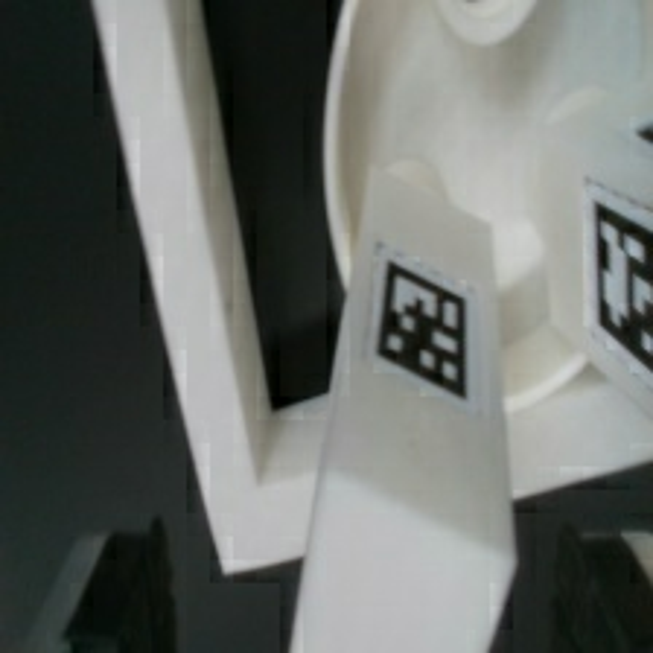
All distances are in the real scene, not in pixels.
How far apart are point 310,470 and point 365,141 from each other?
0.223ft

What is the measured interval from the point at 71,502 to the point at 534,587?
0.692 ft

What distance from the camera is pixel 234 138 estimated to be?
168mm

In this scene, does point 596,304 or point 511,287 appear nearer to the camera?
point 596,304

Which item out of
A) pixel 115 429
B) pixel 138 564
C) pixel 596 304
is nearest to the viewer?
pixel 138 564

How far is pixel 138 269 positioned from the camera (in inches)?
7.16

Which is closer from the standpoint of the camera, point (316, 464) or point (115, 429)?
point (316, 464)

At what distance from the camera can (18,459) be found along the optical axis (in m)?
0.206

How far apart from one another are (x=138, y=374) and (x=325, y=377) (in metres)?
0.078

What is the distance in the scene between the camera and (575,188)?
0.122 m

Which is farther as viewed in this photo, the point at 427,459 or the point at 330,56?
the point at 330,56

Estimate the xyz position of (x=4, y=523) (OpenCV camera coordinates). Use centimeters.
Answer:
(-15.3, 5.3, 21.5)

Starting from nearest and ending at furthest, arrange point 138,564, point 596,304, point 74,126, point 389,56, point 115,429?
point 138,564 → point 596,304 → point 389,56 → point 74,126 → point 115,429

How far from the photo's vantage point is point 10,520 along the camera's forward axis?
0.704 feet

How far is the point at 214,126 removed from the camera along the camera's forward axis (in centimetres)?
16.0

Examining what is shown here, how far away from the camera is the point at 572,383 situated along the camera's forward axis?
15.3 centimetres

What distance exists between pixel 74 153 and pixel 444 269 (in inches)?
5.45

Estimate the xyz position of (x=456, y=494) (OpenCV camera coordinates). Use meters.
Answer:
(0.024, 0.019, 0.088)

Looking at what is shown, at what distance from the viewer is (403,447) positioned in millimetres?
90

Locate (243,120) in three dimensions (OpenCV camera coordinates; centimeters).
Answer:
(-3.2, -4.1, 16.6)

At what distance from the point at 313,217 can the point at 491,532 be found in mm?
104

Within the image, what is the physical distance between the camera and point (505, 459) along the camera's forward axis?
9.5 centimetres

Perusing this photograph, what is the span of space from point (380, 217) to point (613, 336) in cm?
6.1
